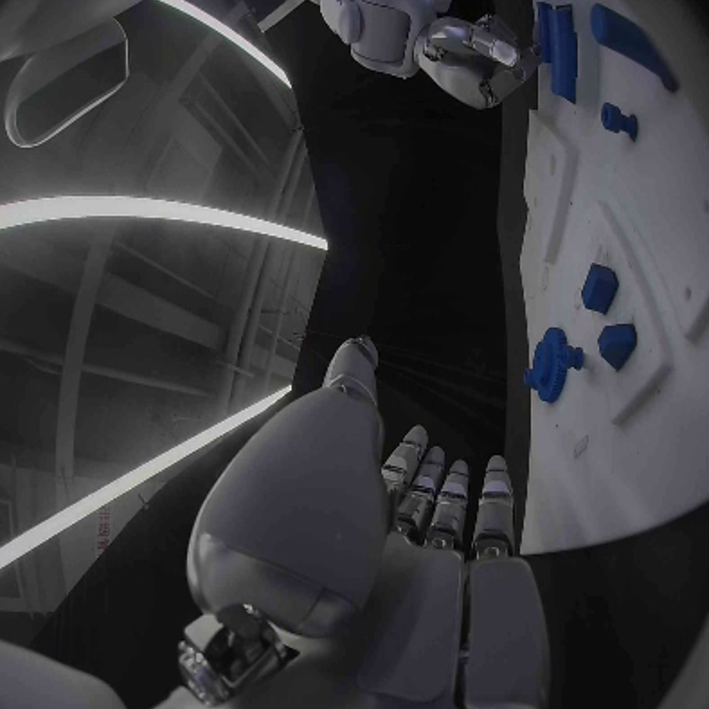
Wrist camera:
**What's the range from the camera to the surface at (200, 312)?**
Approximately 2051 millimetres.

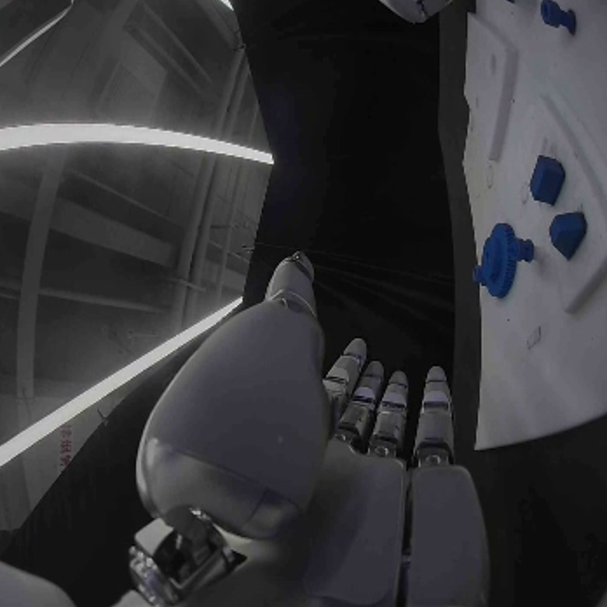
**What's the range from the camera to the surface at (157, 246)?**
Approximately 1872 millimetres.

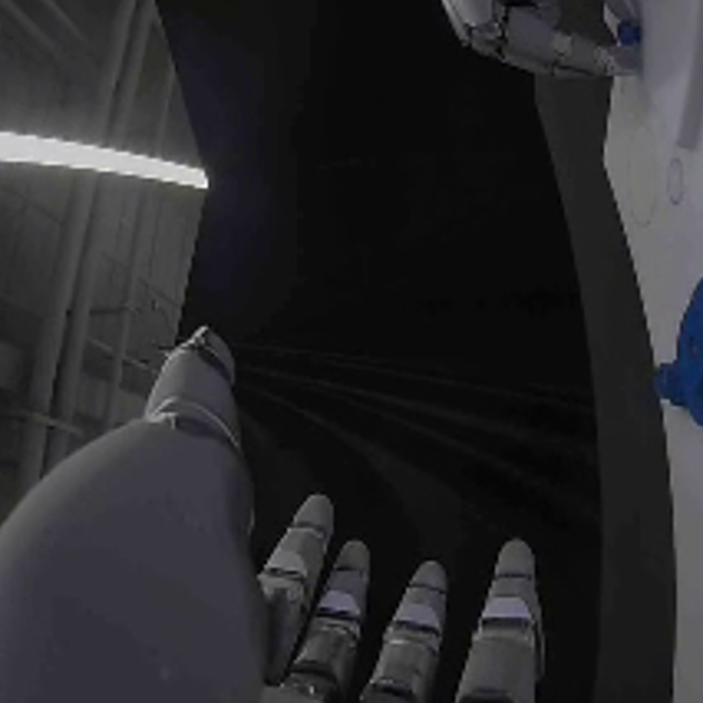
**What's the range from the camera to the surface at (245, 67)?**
Approximately 1454 millimetres.

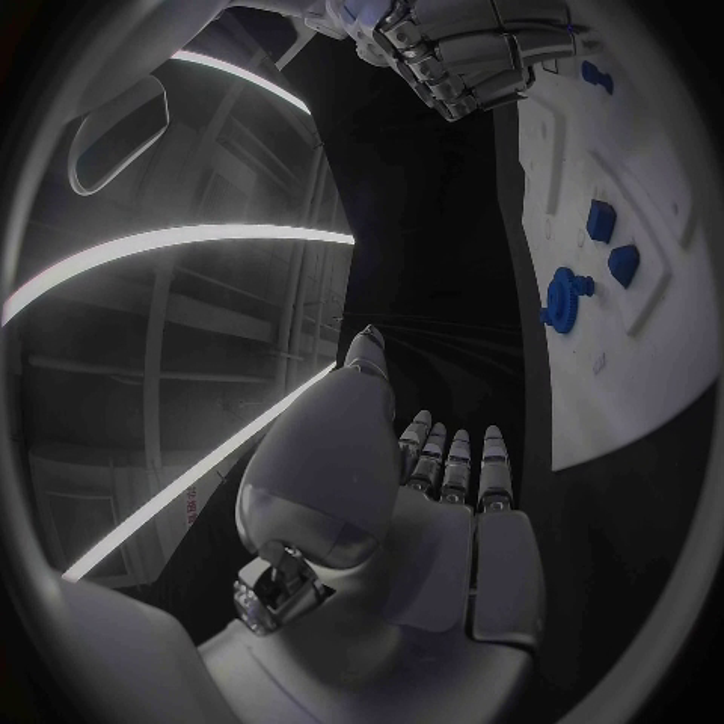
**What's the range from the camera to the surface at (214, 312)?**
Approximately 1612 millimetres.

